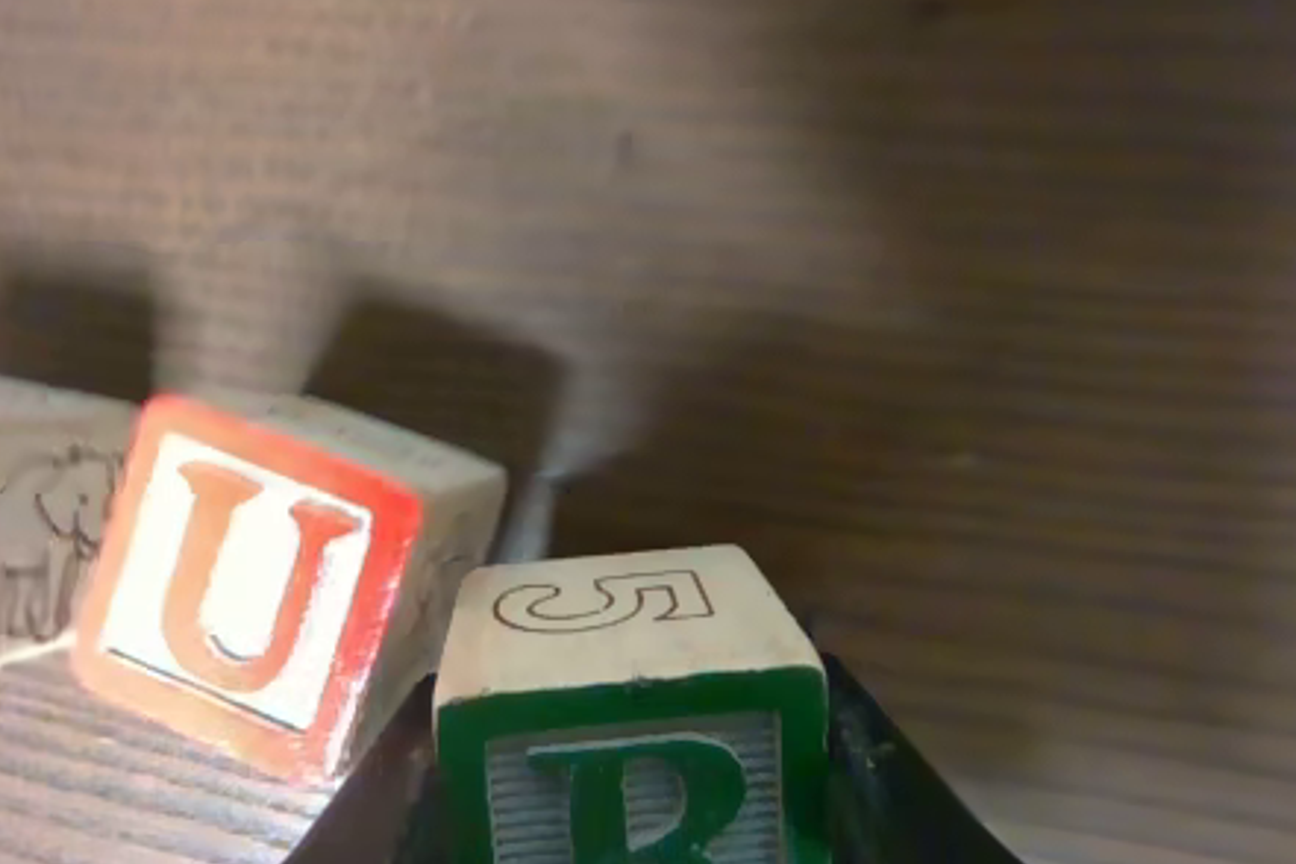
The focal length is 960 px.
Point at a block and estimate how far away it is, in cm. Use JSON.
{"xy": [633, 677], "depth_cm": 7.2}
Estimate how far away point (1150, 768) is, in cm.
10.4
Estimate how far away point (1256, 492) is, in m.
0.103
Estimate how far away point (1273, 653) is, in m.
0.103
